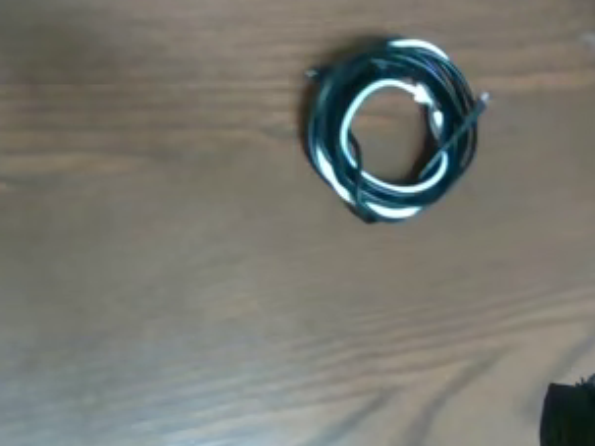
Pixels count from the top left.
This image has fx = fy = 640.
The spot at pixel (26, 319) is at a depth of 0.370 m.
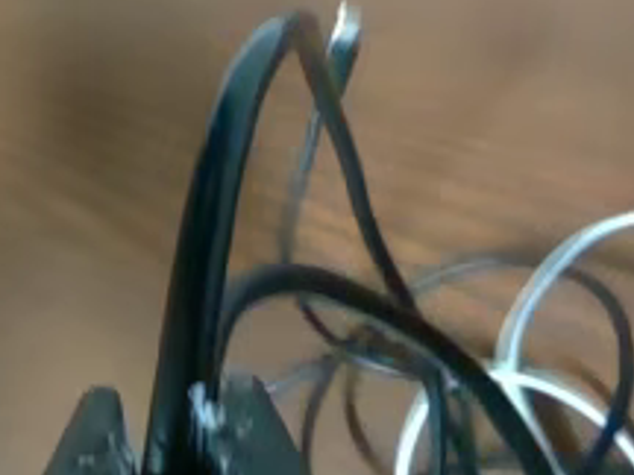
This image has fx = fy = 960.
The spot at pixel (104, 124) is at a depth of 0.516 m.
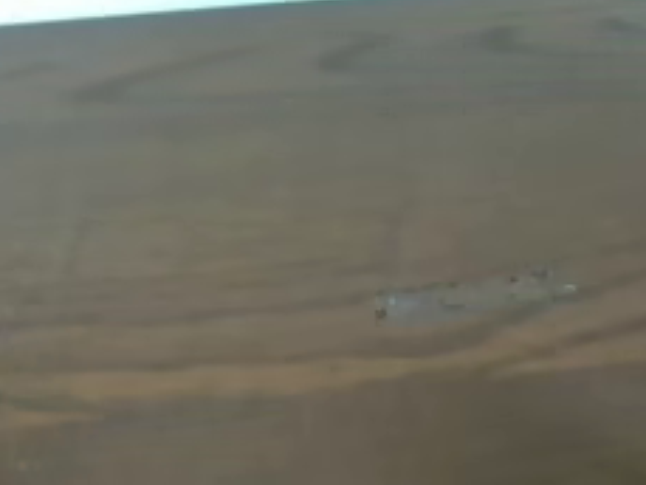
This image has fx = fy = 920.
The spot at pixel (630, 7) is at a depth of 0.558 m.
